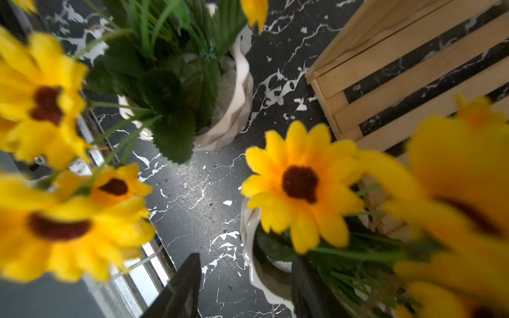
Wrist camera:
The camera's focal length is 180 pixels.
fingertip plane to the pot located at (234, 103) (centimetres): 4.8
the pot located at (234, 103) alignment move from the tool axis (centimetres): left: 0.9, up: 6.9
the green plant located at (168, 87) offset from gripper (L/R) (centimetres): left: 4.8
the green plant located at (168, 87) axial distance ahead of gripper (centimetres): 5.1
